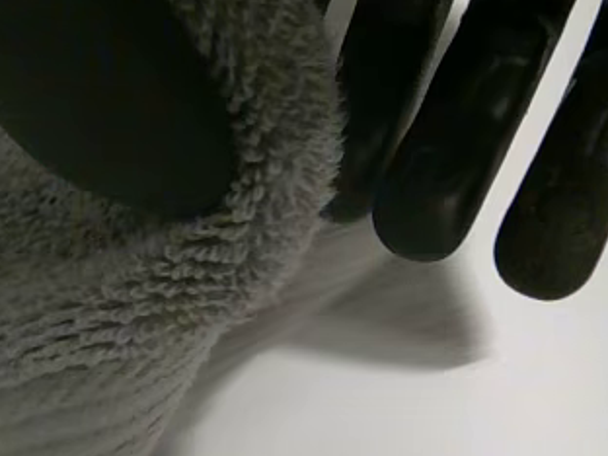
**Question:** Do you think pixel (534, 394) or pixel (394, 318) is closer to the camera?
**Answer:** Pixel (394, 318).

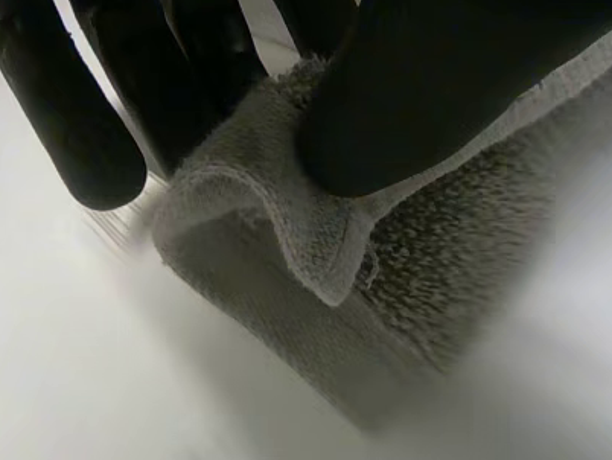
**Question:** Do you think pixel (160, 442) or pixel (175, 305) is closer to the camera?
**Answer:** Pixel (160, 442).

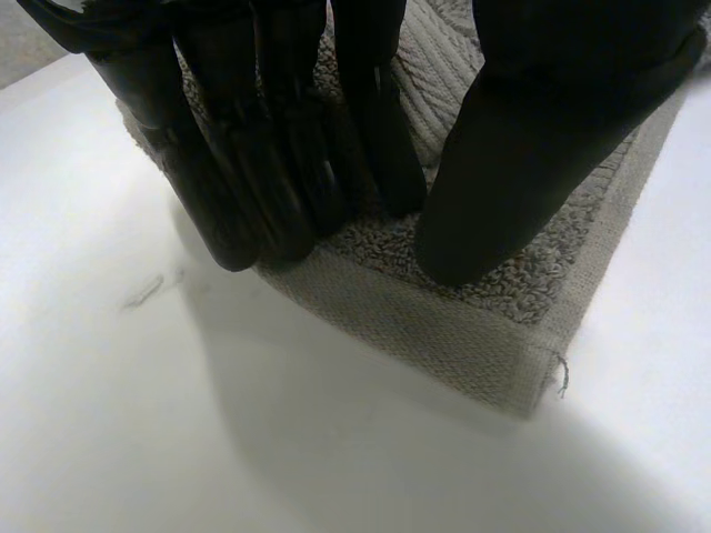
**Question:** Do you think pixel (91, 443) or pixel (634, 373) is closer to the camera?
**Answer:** Pixel (634, 373).

